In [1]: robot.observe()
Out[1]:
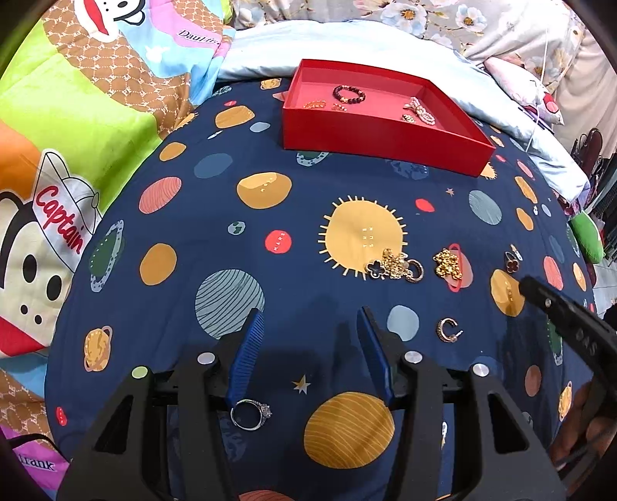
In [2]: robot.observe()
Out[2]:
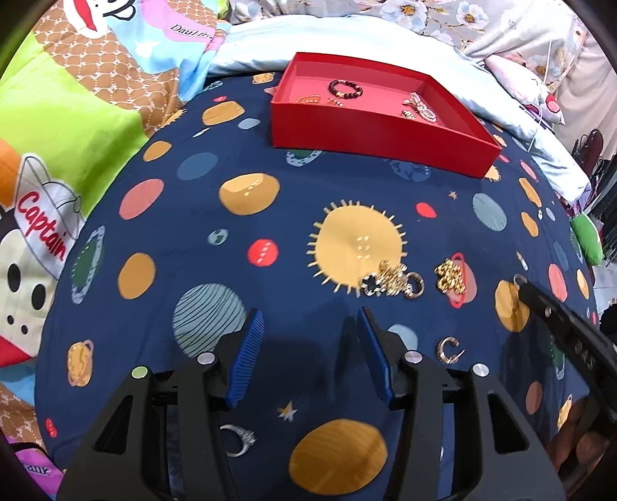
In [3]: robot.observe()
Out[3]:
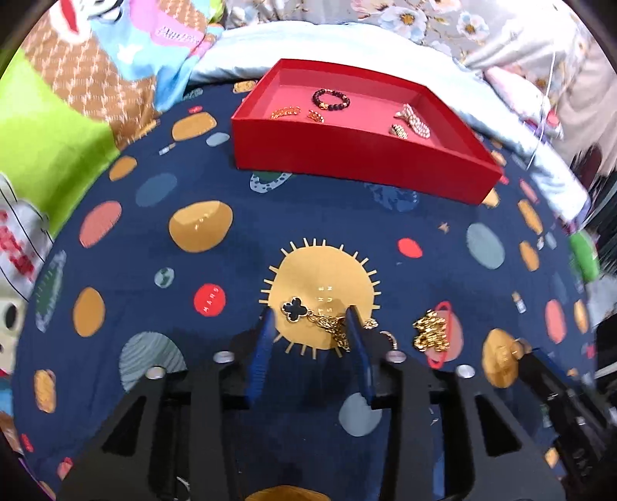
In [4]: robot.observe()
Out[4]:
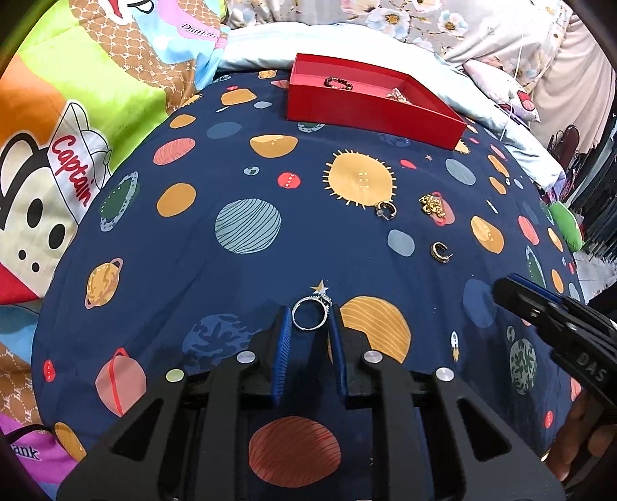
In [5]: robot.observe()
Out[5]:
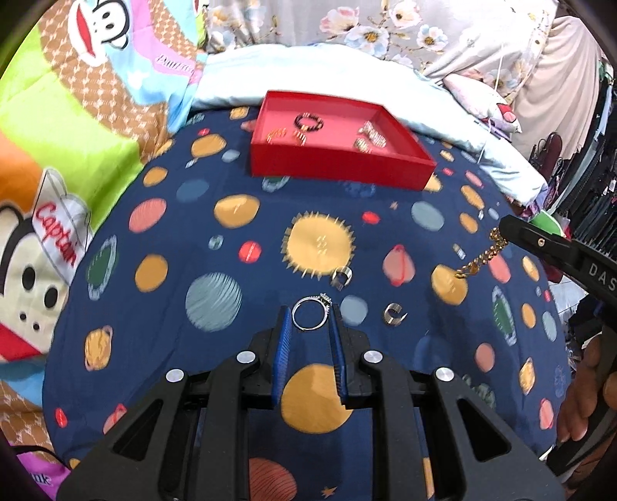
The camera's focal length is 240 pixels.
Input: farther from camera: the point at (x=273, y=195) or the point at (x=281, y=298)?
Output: point at (x=273, y=195)
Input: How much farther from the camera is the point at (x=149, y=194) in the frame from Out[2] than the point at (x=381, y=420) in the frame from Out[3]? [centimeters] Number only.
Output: 7.8
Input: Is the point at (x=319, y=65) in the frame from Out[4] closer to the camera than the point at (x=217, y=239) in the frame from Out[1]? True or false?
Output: False.
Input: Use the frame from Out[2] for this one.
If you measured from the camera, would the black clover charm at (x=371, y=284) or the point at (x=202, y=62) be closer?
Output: black clover charm at (x=371, y=284)
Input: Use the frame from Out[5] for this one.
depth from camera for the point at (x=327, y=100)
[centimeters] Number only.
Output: 40.3
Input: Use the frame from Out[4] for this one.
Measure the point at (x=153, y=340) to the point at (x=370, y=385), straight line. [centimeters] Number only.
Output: 12.1
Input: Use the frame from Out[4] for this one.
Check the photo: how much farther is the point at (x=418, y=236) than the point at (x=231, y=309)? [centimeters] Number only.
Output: 4.9
